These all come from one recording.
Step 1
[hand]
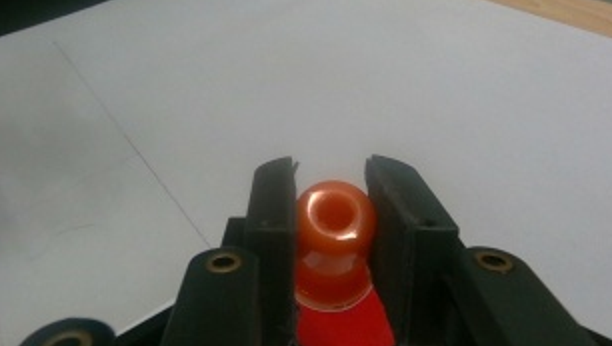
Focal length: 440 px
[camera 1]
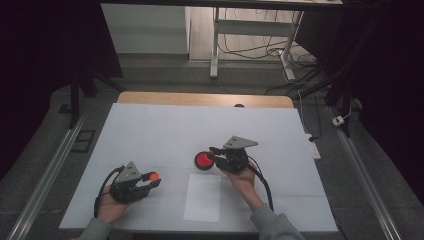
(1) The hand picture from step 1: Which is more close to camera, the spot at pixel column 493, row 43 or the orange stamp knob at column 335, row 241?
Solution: orange stamp knob at column 335, row 241
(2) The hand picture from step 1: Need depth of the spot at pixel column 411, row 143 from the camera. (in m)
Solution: 0.243
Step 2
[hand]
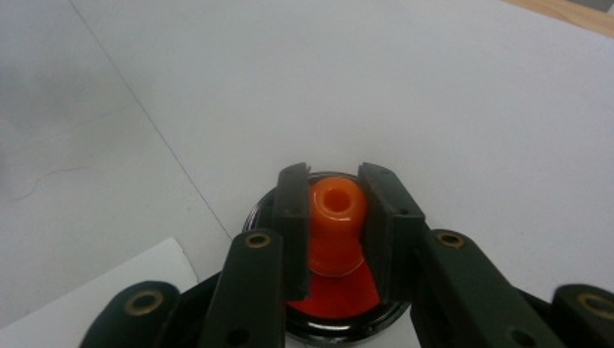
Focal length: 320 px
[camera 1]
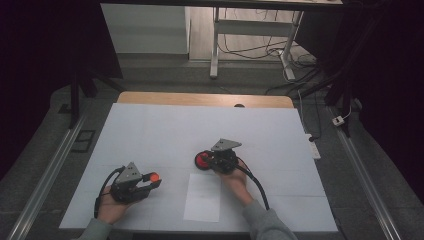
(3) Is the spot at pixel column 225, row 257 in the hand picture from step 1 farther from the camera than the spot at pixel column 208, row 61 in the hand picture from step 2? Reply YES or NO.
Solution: NO
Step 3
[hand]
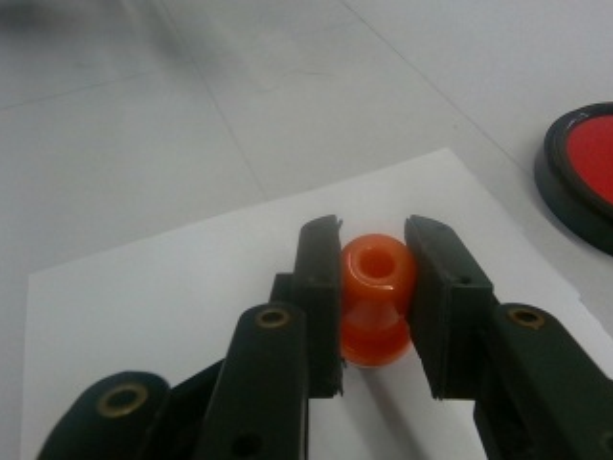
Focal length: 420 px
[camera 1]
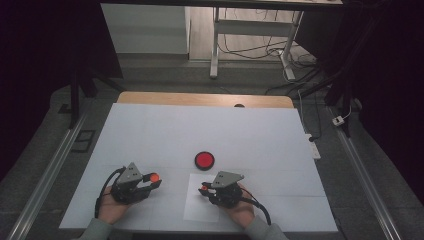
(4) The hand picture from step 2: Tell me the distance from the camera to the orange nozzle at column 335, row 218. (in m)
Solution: 0.089
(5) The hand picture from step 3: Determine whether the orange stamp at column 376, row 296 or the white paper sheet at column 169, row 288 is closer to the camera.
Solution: orange stamp
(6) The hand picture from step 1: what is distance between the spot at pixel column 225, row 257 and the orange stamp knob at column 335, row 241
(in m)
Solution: 0.027
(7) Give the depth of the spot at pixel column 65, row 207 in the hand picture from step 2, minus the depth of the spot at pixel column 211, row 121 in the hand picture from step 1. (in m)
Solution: -0.126
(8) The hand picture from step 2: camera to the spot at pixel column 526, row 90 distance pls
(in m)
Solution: 0.194
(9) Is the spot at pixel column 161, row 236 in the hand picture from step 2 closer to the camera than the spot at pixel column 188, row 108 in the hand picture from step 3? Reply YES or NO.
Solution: YES
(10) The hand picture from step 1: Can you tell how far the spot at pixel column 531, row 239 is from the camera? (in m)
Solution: 0.192
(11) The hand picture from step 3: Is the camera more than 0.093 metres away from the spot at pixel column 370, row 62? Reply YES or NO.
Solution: YES
